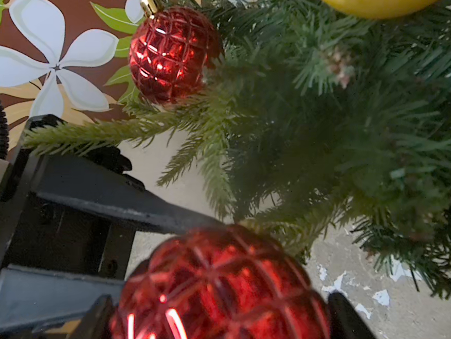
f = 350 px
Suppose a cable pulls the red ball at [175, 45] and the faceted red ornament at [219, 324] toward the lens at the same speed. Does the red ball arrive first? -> no
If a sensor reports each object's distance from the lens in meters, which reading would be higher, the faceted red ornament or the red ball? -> the red ball
